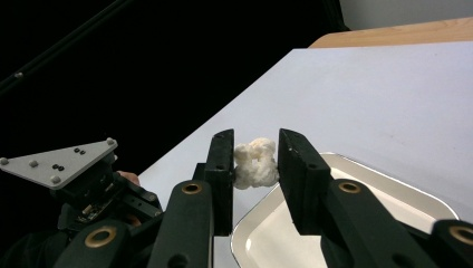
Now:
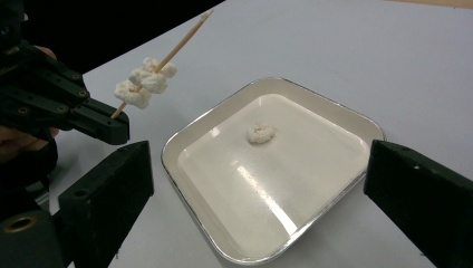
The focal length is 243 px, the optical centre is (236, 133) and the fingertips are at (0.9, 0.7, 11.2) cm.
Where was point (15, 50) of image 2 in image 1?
[110, 186]
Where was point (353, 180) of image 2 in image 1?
out of view
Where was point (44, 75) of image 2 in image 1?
[129, 202]
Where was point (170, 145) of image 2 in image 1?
[236, 235]
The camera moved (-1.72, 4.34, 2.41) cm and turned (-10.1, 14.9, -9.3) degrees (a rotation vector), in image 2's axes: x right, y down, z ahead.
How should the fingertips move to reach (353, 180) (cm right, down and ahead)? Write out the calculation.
In image 1: out of view, so can't triangulate
Estimated depth: about 15.8 cm
Right of the camera = (x - centre x) * depth / focal length = (353 - 236) * 15.8 / 243 = 7.6 cm
Down from the camera = (y - centre y) * depth / focal length = (180 - 133) * 15.8 / 243 = 3.1 cm
From the fingertips = (right, down, depth) - fingertips = (7.6, 3.1, 15.8) - (0.9, 0.7, 11.2) = (6.7, 2.4, 4.6) cm
Is that point where the fingertips would close? no
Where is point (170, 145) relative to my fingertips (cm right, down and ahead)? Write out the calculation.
In image 1: (236, 235)
Lens distortion: small
With the camera's turn undone = (236, 235) rotated by (10.1, -14.9, 9.3) degrees = (160, 184)
Disparity in y = 184 - 145 = 39 px
Pixels from centre = 184 - 133 = 51 px
Depth = (focal length * move down - pixels from centre * move ahead) / disparity = (243 * 4.34 - 51 * 2.41) / 39 = (1054.62 - 122.91) / 39 = 931.71 / 39 = 23.9 cm
Right of the camera = (x - centre x) * depth / focal length = (170 - 236) * 23.9 / 243 = -6.5 cm
Down from the camera = (y - centre y) * depth / focal length = (145 - 133) * 23.9 / 243 = 1.2 cm
From the fingertips = (right, down, depth) - fingertips = (-6.5, 1.2, 23.9) - (0.9, 0.7, 11.2) = (-7.4, 0.5, 12.7) cm
Is that point where the fingertips would close? no
